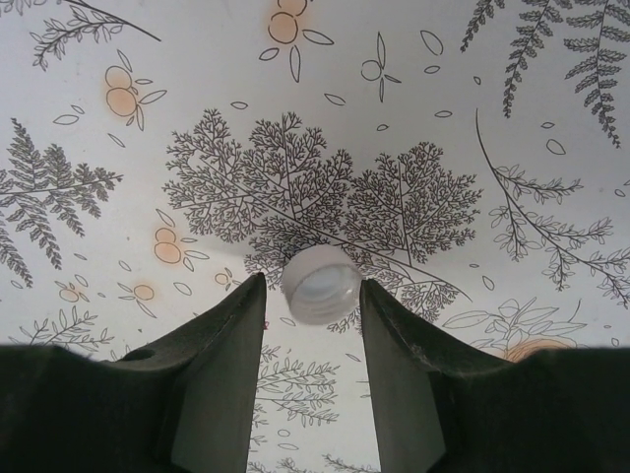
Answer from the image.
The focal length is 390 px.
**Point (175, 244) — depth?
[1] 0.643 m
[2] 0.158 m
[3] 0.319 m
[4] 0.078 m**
[2] 0.158 m

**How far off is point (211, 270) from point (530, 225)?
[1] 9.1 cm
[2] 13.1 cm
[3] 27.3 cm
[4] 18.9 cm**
[2] 13.1 cm

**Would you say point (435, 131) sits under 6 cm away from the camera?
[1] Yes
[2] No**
[2] No

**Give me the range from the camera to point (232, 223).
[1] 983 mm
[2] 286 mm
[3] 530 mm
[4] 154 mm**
[4] 154 mm

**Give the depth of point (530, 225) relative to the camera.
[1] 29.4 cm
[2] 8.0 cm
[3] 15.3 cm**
[3] 15.3 cm

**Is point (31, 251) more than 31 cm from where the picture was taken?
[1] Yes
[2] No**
[2] No

